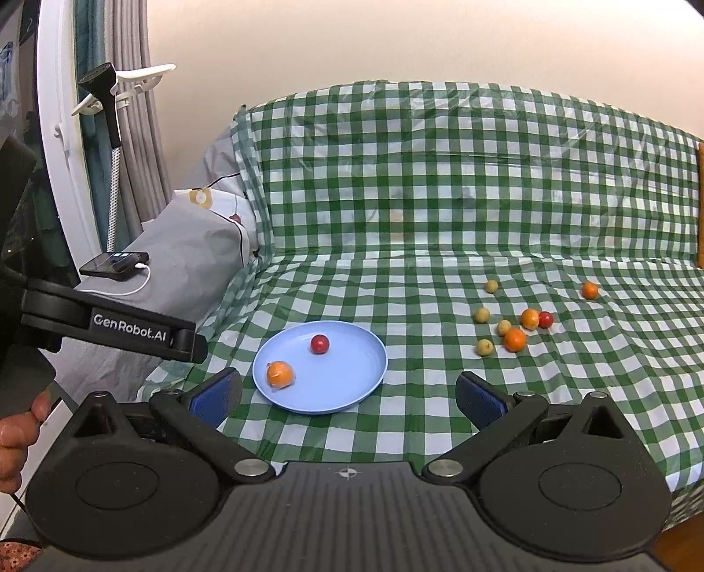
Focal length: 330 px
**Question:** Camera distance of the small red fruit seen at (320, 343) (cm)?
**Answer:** 50.6 centimeters

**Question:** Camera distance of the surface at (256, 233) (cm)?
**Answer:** 78.4 centimeters

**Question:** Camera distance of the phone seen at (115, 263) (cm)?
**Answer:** 46.7 centimeters

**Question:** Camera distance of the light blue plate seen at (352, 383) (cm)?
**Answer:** 45.2 centimeters

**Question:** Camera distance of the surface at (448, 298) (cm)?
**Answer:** 62.1 centimeters

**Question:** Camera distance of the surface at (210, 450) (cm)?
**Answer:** 6.1 centimeters

